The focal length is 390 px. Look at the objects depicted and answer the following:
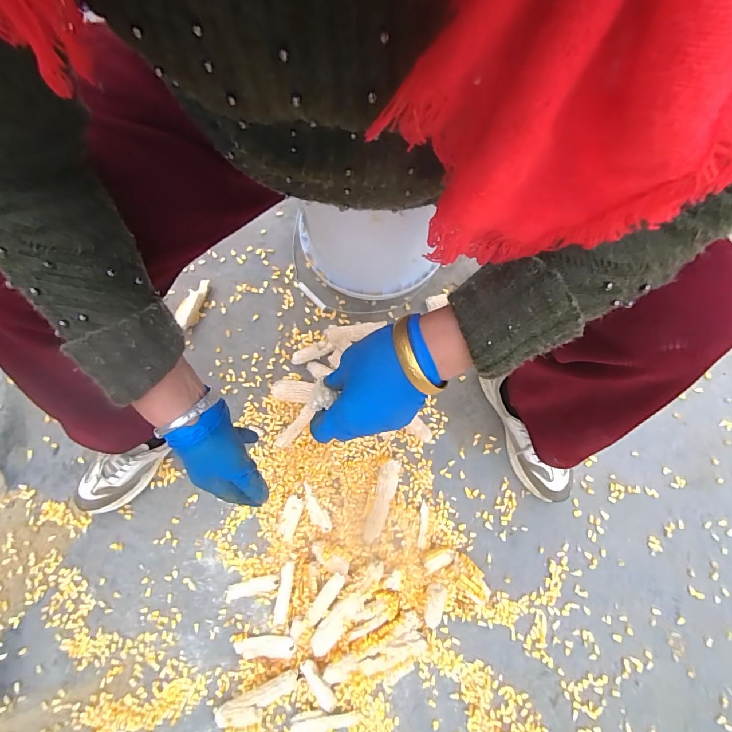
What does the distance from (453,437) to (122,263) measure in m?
0.594

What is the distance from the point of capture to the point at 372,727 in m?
0.620

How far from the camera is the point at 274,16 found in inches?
6.65

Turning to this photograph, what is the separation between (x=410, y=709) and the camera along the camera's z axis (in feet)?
2.060

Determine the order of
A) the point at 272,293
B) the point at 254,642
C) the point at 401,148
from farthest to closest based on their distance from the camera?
the point at 272,293 → the point at 254,642 → the point at 401,148

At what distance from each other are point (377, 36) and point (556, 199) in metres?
0.113

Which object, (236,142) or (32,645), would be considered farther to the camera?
(32,645)

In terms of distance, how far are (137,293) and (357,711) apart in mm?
713

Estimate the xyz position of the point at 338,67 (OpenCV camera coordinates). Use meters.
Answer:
(-0.014, -0.147, 0.191)

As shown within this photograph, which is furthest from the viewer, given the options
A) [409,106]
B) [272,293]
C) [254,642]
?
[272,293]

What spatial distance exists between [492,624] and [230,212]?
2.434ft

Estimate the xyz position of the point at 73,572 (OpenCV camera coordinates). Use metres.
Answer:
(-0.520, 0.366, 0.686)

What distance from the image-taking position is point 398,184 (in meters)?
0.330

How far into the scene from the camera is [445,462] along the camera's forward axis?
71.6cm

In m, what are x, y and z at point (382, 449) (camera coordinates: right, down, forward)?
(0.030, 0.155, 0.720)

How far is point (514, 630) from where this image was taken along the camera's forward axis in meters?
0.651

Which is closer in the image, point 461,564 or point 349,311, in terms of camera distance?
point 461,564

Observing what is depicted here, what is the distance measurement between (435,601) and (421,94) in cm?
69.8

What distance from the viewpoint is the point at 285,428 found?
71.9 centimetres

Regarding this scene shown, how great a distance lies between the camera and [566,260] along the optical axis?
9.82 inches

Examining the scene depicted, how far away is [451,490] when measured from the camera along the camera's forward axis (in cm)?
70.5

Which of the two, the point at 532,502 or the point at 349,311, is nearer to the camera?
the point at 532,502

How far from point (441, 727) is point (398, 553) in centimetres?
26.3
